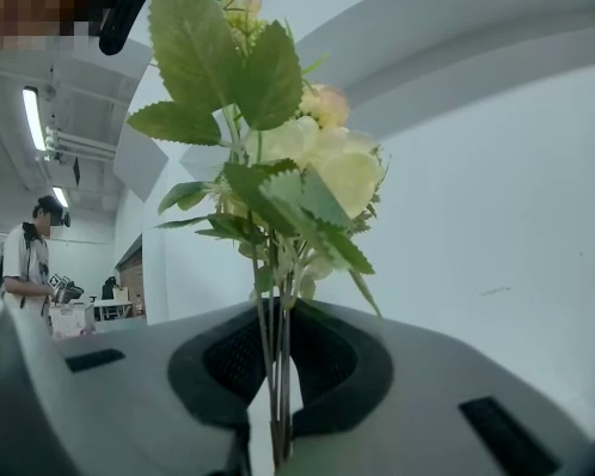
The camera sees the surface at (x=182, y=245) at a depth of forty-five centimetres.
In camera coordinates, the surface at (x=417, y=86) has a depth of twenty-six centimetres.
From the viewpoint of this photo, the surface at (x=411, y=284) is twenty-nine centimetres away.
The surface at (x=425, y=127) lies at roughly twenty-seven centimetres from the camera.
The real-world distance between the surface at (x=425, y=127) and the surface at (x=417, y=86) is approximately ten centimetres.
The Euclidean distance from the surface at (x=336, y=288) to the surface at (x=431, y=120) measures thirty-nine centimetres.
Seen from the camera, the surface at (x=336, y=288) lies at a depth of thirty-seven centimetres.
